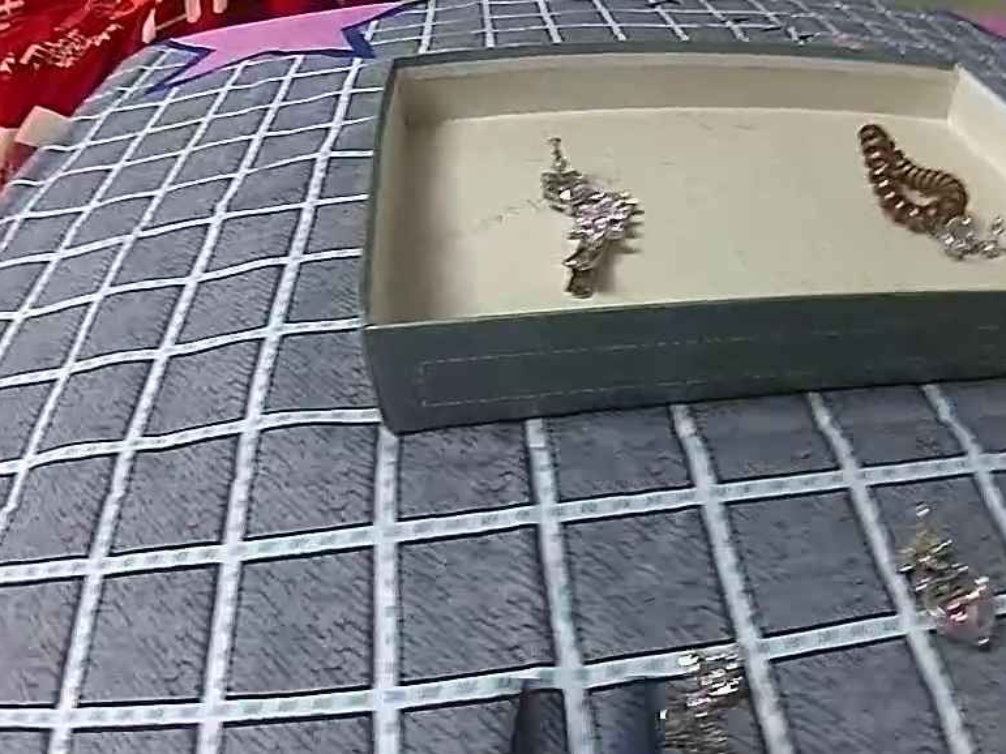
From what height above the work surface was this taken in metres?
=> The camera is at 0.150 m.
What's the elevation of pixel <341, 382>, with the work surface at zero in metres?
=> Its height is 0.000 m.
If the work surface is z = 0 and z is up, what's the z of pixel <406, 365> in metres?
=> Its height is 0.023 m.
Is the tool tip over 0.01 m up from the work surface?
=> Yes.
